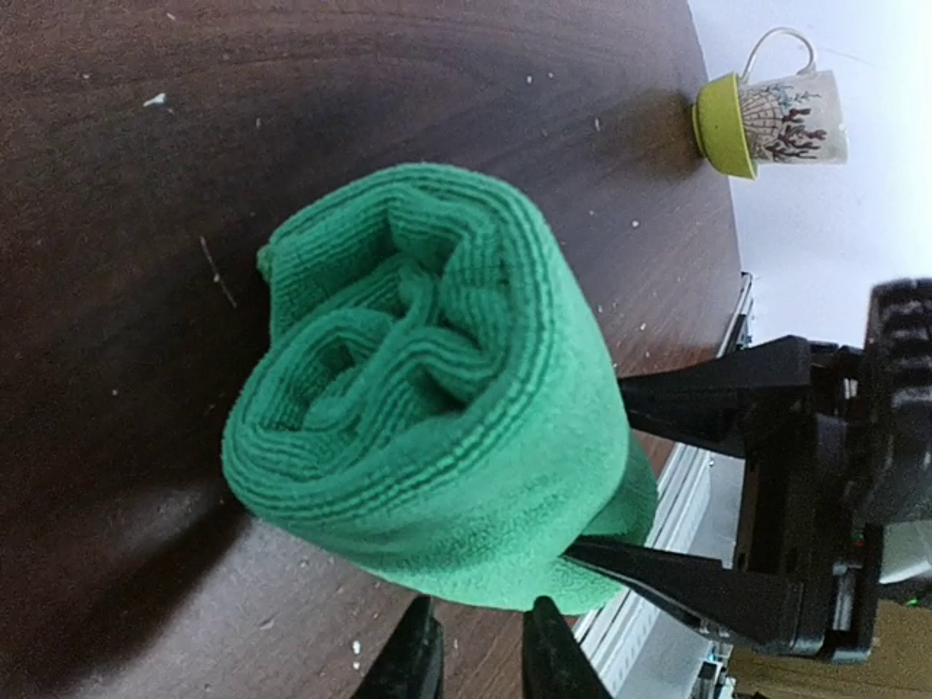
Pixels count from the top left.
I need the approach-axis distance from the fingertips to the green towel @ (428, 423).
0.005 m
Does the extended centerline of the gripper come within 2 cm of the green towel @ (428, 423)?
No
